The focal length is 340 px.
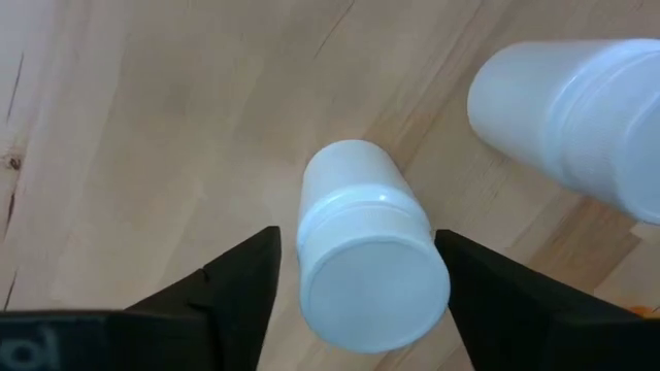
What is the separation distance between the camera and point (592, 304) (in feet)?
0.201

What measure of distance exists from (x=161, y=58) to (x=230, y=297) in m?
0.095

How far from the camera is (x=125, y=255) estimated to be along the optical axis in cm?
14.9

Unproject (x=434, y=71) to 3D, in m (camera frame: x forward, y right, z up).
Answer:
(0.123, 0.038, 0.043)

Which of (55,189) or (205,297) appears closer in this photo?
(205,297)

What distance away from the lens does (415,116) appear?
0.424 feet

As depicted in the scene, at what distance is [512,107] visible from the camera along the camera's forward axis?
0.317ft

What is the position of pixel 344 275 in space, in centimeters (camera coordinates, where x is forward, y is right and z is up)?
(7.3, 0.3, -1.9)

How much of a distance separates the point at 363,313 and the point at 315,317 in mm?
11

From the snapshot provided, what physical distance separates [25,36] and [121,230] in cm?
7.8

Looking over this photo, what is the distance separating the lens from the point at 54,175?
13.3cm

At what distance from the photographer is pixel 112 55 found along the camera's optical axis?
0.117m

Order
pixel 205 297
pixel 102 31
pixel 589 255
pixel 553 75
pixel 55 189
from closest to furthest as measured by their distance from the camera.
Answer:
pixel 205 297 < pixel 553 75 < pixel 102 31 < pixel 55 189 < pixel 589 255

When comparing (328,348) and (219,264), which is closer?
(219,264)

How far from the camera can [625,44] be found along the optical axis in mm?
72

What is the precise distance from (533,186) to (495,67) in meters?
0.060

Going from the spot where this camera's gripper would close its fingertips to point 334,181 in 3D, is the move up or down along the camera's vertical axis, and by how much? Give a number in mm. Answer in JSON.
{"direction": "up", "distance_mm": 21}

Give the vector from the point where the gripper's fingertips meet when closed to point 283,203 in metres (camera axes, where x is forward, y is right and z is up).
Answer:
(0.032, -0.031, 0.013)

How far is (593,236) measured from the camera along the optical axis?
15.4 centimetres

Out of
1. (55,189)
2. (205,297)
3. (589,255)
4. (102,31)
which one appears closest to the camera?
(205,297)

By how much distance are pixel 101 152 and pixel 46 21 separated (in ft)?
0.152

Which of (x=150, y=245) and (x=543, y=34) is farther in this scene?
(x=150, y=245)

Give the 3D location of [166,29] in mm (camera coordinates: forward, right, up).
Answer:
(114, -57, 55)

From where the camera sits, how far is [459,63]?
0.122 m

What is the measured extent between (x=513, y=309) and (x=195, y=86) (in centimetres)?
12.0

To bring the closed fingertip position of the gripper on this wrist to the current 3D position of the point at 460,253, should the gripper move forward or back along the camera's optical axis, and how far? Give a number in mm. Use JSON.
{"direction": "back", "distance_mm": 20}

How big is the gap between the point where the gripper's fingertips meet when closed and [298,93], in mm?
61
